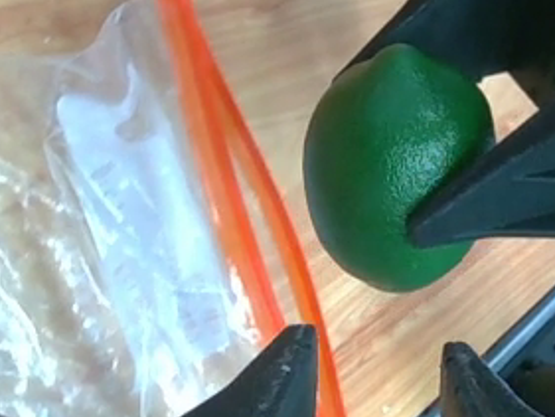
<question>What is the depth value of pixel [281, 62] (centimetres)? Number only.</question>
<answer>41.0</answer>
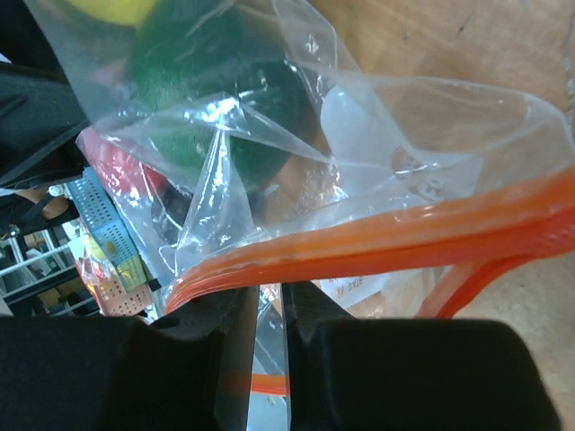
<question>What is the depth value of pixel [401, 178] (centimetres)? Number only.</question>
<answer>12.1</answer>
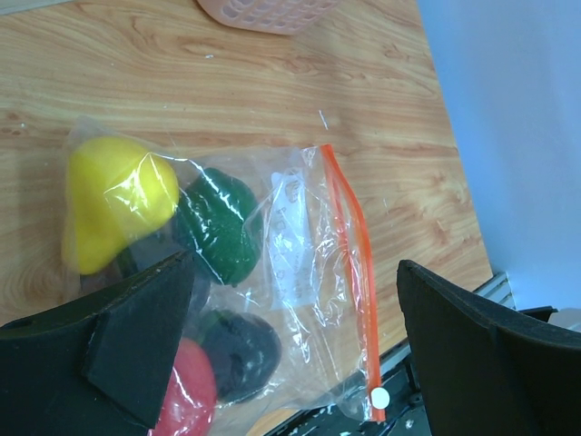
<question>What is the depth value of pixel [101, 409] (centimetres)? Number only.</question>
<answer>8.1</answer>
